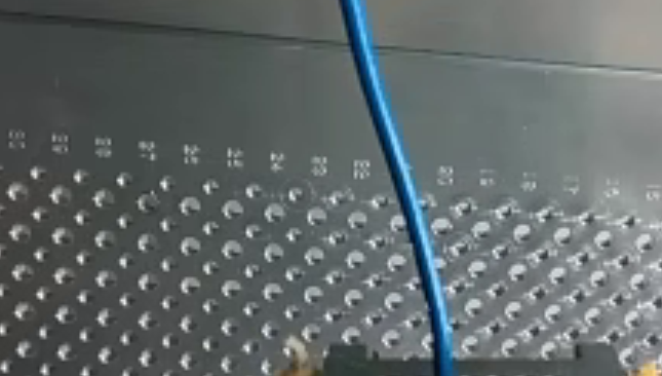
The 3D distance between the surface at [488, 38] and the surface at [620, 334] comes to 159 mm.
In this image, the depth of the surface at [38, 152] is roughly 459 mm.
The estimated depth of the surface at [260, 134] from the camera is 444 mm.
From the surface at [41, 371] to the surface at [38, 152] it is 112 mm.
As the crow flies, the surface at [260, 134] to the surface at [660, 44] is 188 mm.
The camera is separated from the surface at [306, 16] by 430 mm.
